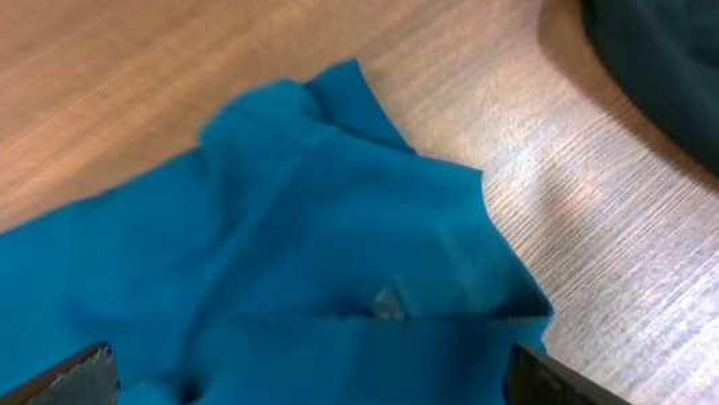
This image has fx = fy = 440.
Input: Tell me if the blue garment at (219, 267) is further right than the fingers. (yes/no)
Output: no
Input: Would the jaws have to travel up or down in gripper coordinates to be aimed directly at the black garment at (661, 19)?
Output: up
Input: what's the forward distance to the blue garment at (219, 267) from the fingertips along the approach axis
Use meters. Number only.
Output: 0.12
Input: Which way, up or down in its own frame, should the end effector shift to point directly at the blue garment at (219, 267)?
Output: down
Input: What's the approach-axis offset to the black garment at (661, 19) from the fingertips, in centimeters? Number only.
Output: 22
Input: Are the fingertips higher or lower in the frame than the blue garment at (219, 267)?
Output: lower
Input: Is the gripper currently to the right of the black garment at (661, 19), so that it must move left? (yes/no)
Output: no
